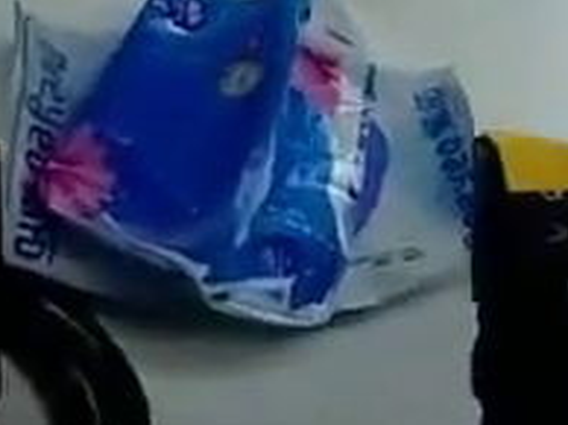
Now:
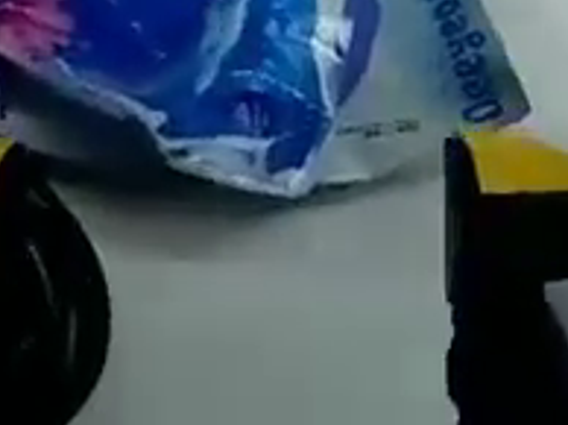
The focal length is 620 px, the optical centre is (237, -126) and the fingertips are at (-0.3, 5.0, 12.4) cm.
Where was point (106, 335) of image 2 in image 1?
out of view
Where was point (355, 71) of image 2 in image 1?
[367, 208]
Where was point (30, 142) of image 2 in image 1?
[75, 281]
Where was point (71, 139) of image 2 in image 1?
[115, 280]
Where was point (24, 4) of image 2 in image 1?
[71, 163]
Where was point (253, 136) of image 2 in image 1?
[277, 275]
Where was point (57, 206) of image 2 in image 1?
[104, 340]
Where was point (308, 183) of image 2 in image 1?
[328, 312]
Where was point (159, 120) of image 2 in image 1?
[202, 272]
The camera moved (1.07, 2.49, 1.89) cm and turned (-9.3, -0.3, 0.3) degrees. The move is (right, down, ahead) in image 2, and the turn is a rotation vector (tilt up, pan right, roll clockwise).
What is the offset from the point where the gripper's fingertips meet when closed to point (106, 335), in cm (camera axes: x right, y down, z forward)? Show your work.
In image 1: out of view, so can't triangulate
Depth by eye ≈ 13.0 cm
Right of the camera ≈ -3.5 cm
Down from the camera ≈ 12.4 cm
From the fingertips = (right, down, depth) - fingertips = (-3.5, 12.4, 13.0) - (-0.3, 5.0, 12.4) = (-3.2, 7.4, 0.6) cm
Between the fingers? no
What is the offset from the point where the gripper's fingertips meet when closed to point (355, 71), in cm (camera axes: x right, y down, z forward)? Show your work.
In image 1: (367, 208)
Lens distortion: too large to triangulate
Depth by eye ≈ 21.7 cm
Right of the camera ≈ 4.4 cm
Down from the camera ≈ 7.3 cm
From the fingertips = (right, down, depth) - fingertips = (4.4, 7.3, 21.7) - (-0.3, 5.0, 12.4) = (4.7, 2.3, 9.3) cm
Between the fingers? no
